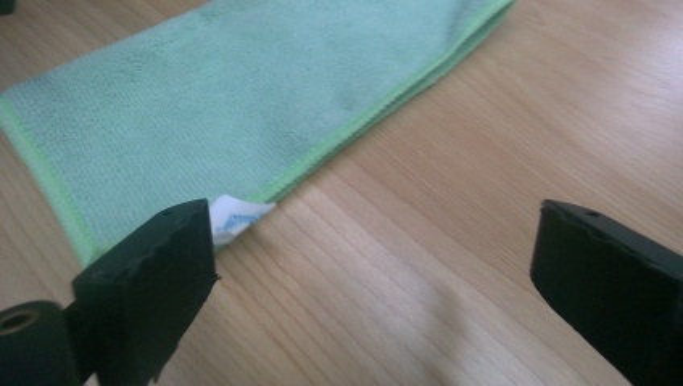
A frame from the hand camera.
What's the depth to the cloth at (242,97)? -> 168 mm
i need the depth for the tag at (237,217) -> 121 mm
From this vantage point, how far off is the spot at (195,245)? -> 77 mm
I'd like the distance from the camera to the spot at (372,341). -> 126 mm
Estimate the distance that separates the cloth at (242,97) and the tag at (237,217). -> 73 mm
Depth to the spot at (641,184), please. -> 158 mm
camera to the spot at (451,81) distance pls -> 184 mm
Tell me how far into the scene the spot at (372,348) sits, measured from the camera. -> 125 mm
